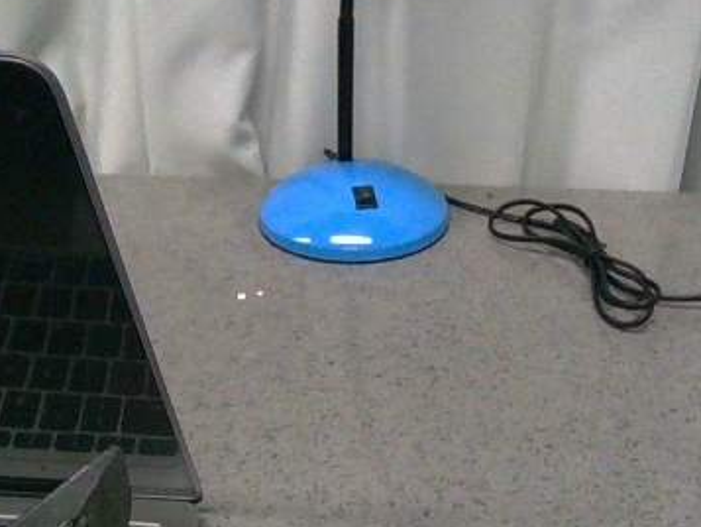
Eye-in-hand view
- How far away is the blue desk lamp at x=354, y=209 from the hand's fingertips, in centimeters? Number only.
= 44.9
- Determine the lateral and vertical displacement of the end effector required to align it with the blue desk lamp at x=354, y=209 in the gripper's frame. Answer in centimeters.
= left: 2.2, down: 15.2
